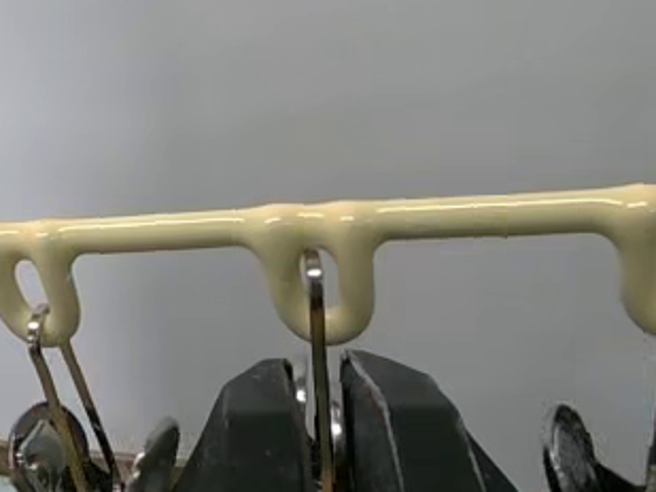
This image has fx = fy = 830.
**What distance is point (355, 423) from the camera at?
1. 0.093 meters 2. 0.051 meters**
1

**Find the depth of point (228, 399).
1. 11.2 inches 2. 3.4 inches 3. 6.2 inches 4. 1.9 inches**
2

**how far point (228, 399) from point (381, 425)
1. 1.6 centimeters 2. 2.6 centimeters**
1

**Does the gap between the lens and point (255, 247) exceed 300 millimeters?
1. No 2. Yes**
1

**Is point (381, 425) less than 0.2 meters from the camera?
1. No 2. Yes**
2

